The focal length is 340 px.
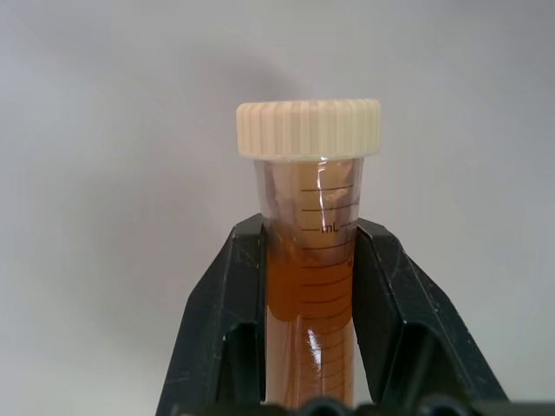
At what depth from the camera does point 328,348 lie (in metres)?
0.089

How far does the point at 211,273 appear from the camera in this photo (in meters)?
0.071

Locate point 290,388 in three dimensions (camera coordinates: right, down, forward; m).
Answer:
(0.004, 0.050, 0.094)

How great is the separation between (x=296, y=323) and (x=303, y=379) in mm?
19

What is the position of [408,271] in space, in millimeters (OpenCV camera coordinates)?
(27, 13, 69)

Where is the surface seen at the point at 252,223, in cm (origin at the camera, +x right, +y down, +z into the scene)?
(-0.6, 0.4, 8.6)

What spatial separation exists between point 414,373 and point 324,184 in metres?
0.041

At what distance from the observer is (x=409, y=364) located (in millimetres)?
63

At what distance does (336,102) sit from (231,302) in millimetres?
45

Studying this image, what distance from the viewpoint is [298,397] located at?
9.4cm

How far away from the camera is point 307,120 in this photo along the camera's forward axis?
69 millimetres

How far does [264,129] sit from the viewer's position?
0.072 metres

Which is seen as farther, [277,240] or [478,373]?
[277,240]

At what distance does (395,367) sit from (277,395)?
0.150 ft

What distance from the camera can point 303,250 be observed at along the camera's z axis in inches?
3.10

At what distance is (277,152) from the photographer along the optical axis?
7.2 cm

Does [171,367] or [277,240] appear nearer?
[171,367]

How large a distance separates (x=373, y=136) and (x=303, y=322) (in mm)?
48

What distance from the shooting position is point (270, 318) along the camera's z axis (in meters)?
0.088
